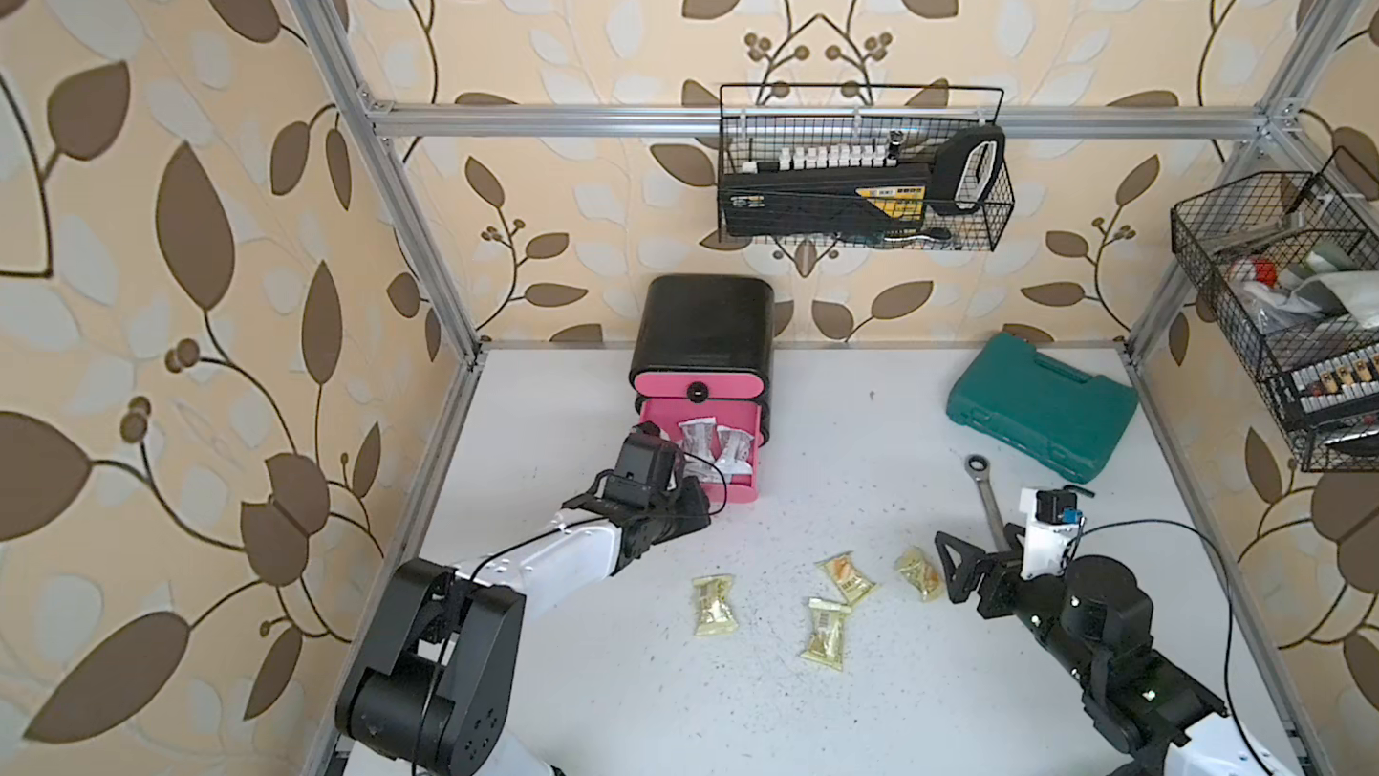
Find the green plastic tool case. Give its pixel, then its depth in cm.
(1070, 417), 109.2 cm
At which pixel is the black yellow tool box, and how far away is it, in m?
(858, 199), 0.842 m
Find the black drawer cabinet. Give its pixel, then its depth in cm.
(714, 336), 101.3 cm
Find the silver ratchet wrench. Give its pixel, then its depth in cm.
(977, 465), 106.6 cm
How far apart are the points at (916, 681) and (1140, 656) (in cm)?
30.8
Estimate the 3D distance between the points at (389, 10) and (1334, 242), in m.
1.136
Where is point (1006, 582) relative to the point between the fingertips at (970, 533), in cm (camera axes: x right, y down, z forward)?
0.6, 3.2, -10.3
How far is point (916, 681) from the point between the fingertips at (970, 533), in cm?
20.6
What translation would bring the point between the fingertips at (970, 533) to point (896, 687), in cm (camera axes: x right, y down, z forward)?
-7.4, 19.8, 5.4
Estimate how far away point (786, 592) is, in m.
0.940
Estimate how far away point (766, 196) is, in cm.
85.0
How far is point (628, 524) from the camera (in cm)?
67.6
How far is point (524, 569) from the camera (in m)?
0.534
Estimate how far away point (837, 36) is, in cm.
86.8
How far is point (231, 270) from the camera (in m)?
0.731
